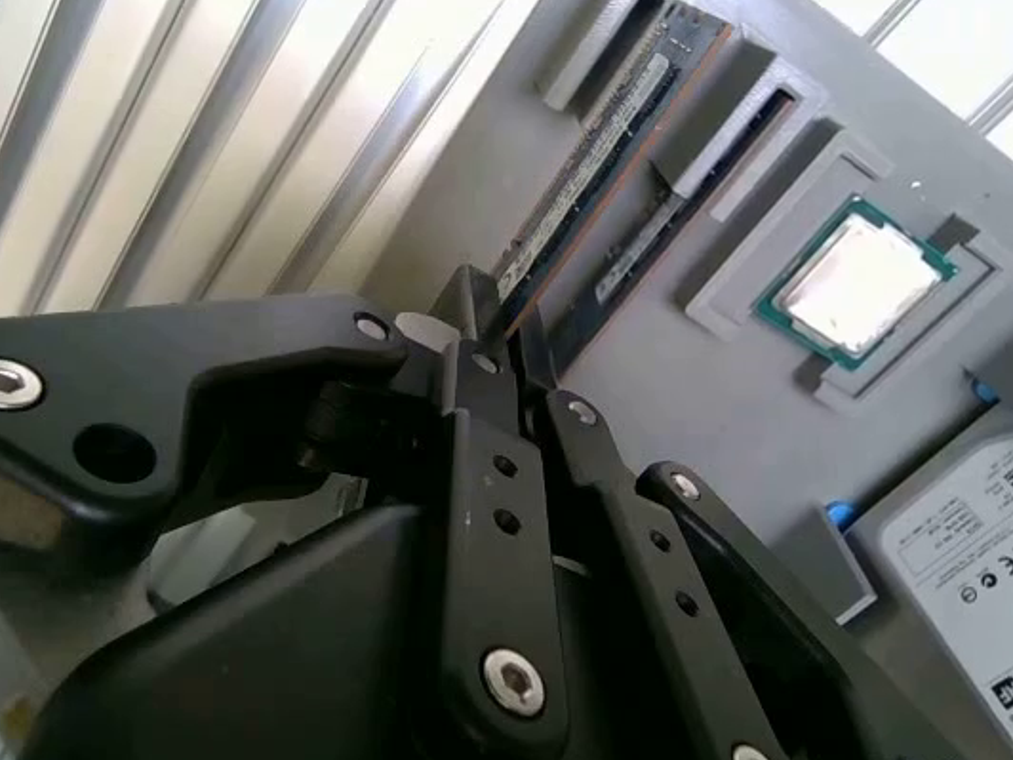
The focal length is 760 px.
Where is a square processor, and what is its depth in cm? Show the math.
Position in the image: (865, 275)
Endpoints: (804, 343), (906, 232)
Size in pixels = √((906 - 804)² + (343 - 232)²) = 151 px
True size ≈ 3.6 cm
Depth = focal length · true size / size in pixels = 760 · 3.6 / 151 = 18.1 cm
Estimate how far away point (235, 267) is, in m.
0.213
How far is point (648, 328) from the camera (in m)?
0.212
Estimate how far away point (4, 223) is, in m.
0.210
